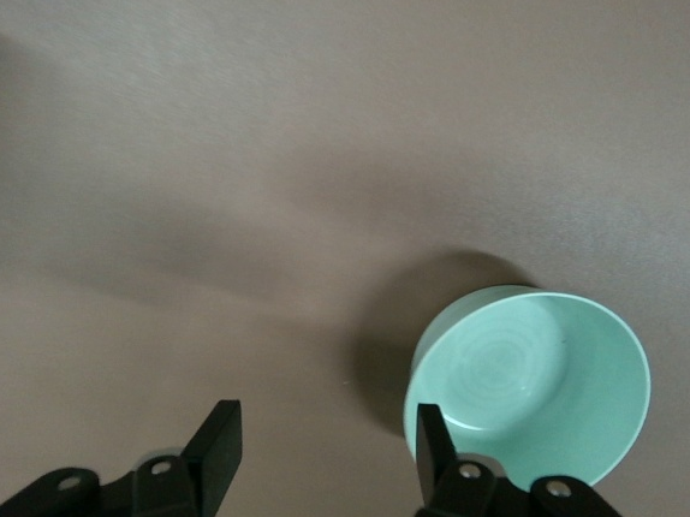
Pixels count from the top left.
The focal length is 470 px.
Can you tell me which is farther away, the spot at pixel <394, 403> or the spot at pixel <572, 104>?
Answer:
spot at pixel <394, 403>
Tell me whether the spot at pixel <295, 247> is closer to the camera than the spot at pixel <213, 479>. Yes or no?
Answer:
No.
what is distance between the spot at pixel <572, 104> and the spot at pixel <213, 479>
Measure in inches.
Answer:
8.9
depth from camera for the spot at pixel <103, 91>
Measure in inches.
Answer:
8.7
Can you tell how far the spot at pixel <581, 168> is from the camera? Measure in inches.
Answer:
9.3
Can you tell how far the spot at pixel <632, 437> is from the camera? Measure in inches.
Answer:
8.9
